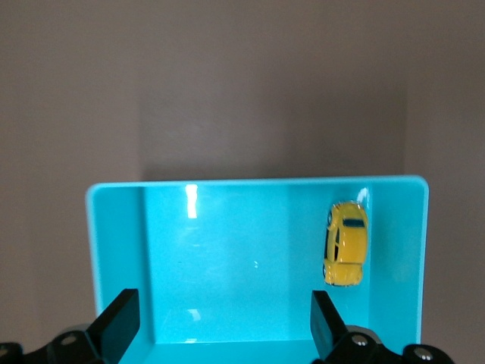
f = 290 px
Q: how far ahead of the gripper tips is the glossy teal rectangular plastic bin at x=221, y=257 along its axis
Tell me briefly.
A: 21.2 cm in the pointing direction.
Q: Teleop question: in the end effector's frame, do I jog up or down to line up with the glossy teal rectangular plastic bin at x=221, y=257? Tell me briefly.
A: Go down.
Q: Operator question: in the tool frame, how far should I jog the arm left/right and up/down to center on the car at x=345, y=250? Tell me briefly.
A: Shift 12.1 cm to the right and 2.4 cm down.
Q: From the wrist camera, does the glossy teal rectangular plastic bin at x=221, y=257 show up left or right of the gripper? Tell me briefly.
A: I'm going with left.
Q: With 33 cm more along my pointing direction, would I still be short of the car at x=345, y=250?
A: no
